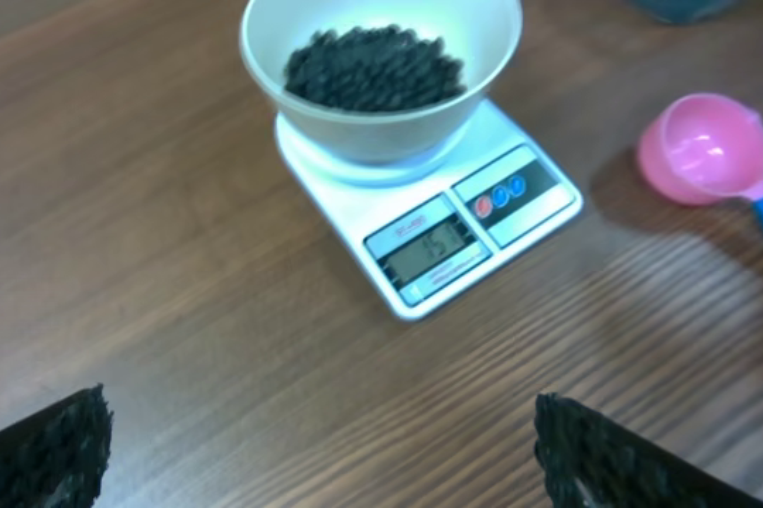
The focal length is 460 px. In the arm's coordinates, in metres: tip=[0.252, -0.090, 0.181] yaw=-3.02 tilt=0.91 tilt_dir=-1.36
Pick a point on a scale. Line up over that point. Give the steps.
Scale: at (437, 216)
Where the gripper would land: (366, 456)
Gap right in the picture ≈ 0.050 m
Gap up in the picture ≈ 0.147 m
Picture right, in the arm's axes = (cos(yaw), sin(yaw)) = (cos(-3.02), sin(-3.02)) = (-0.993, -0.121)
Picture up, in the arm's axes = (-sin(yaw), cos(yaw)) = (0.121, -0.993)
Move = gap right × picture right + gap up × picture up = 0.050 × (-0.993, -0.121) + 0.147 × (0.121, -0.993) = (-0.032, -0.152) m
Target = tip + move = (0.252, -0.090) + (-0.032, -0.152) = (0.220, -0.242) m
Distance to move = √((-0.032)² + (-0.152)²) = 0.155 m
Already lined up (within 0.02 m)? 0.155 ≥ 0.02, so no
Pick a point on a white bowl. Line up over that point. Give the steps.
White bowl: at (478, 23)
Where the gripper would land: (366, 456)
Gap right in the picture ≈ 0.083 m
Gap up in the picture ≈ 0.266 m
Picture right, in the arm's axes = (cos(yaw), sin(yaw)) = (cos(-3.02), sin(-3.02)) = (-0.993, -0.121)
Picture up, in the arm's axes = (-sin(yaw), cos(yaw)) = (0.121, -0.993)
Move = gap right × picture right + gap up × picture up = 0.083 × (-0.993, -0.121) + 0.266 × (0.121, -0.993) = (-0.050, -0.274) m
Target = tip + move = (0.252, -0.090) + (-0.050, -0.274) = (0.202, -0.364) m
Distance to move = √((-0.050)² + (-0.274)²) = 0.279 m
Already lined up (within 0.02 m)? 0.279 ≥ 0.02, so no
